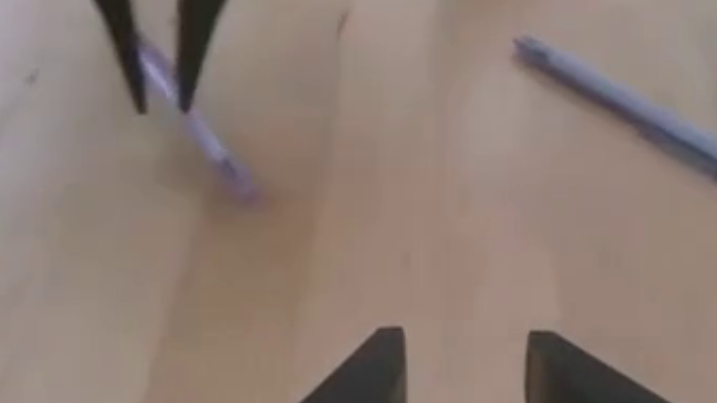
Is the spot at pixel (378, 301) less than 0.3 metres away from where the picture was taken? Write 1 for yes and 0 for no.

1

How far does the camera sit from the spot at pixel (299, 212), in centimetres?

Approximately 28.4 centimetres.

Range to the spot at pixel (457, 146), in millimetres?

Approximately 313 millimetres.

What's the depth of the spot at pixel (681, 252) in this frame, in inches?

Approximately 10.7 inches.

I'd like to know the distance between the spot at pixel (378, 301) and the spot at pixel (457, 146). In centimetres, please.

Approximately 9.4 centimetres.

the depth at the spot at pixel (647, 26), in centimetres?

Approximately 38.5 centimetres.

